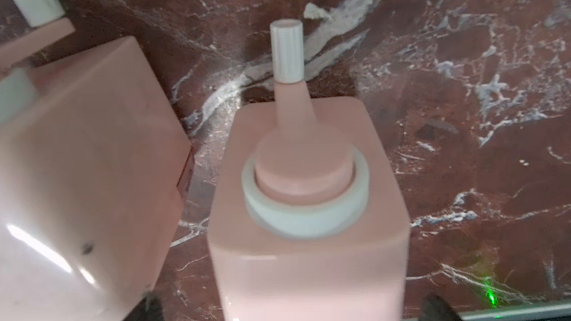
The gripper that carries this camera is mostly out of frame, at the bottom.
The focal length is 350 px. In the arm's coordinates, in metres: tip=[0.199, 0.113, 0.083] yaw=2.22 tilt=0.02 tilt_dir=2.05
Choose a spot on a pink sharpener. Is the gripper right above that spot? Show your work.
Pink sharpener: at (311, 240)
Where the gripper would land: (292, 313)
Error right in the picture: about 0.005 m
Error up in the picture: about 0.024 m
Picture right, in the arm's axes = (cos(yaw), sin(yaw)) = (cos(2.22), sin(2.22)) = (-0.605, 0.797)
Picture up, in the arm's axes = (-sin(yaw), cos(yaw)) = (-0.797, -0.605)
Move = error right * picture right + error up * picture up = 0.005 * (-0.605, 0.797) + 0.024 * (-0.797, -0.605) = (-0.022, -0.011) m
New position = tip + move = (0.199, 0.113) + (-0.022, -0.011) = (0.177, 0.102) m
Distance to move = sqrt((-0.022)^2 + (-0.011)^2) = 0.025 m
Lined up (within 0.02 m)? 0.025 >= 0.02, so no
